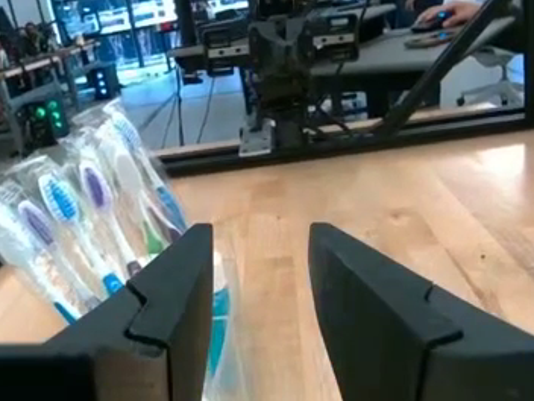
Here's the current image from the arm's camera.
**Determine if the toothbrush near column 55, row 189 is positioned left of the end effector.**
yep

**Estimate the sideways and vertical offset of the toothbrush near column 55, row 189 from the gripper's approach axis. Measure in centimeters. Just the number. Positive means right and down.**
(-9, 5)

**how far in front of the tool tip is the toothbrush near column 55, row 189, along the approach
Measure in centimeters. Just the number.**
14

